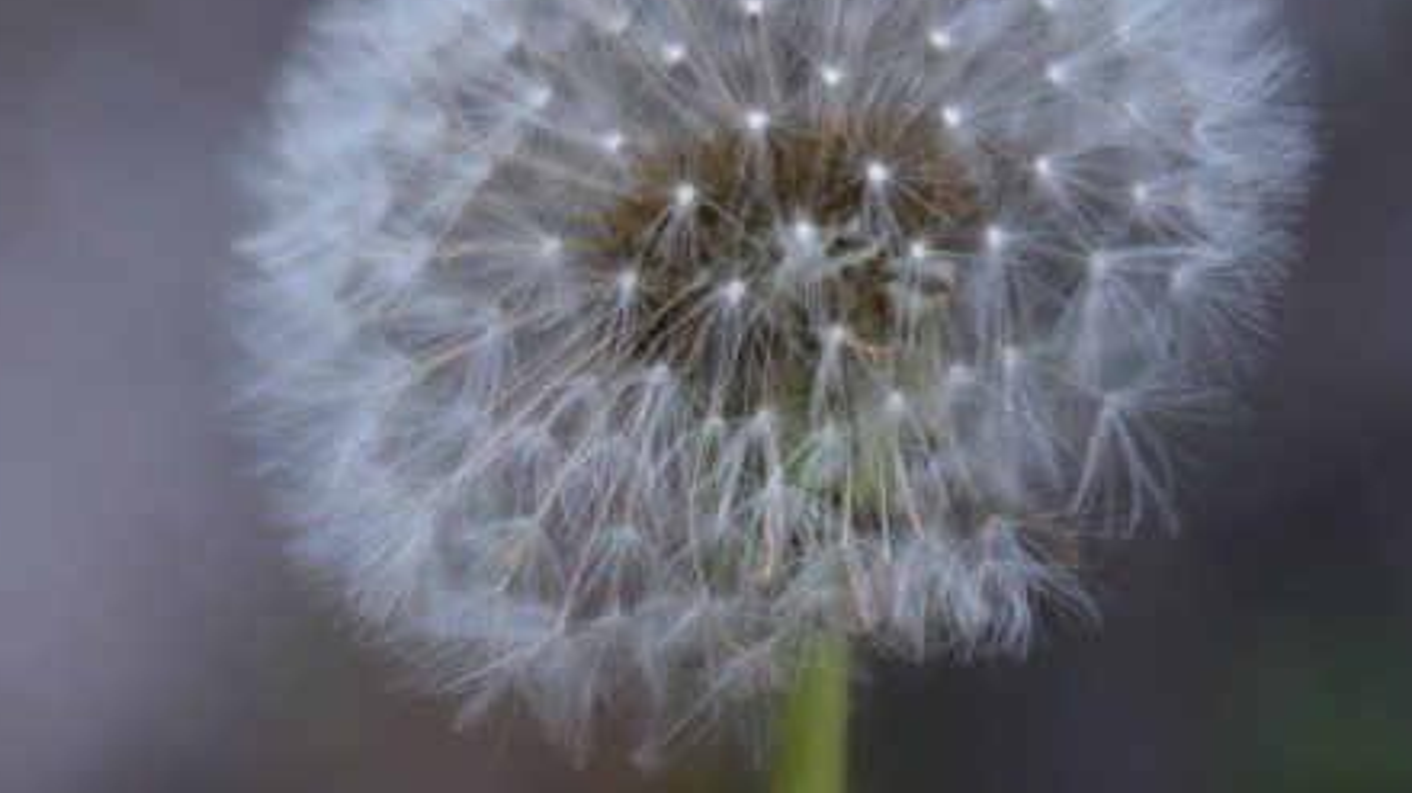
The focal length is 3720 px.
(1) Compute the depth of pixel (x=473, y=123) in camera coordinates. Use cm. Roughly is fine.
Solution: ~15 cm.
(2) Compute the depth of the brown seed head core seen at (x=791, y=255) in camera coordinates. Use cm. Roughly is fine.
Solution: ~13 cm.
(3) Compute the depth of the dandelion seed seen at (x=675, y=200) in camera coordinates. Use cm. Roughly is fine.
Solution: ~14 cm.
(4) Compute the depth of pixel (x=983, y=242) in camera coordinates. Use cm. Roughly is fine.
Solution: ~14 cm.
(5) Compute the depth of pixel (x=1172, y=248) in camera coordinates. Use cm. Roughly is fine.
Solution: ~14 cm.
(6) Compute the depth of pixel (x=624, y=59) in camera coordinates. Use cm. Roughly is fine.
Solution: ~14 cm.
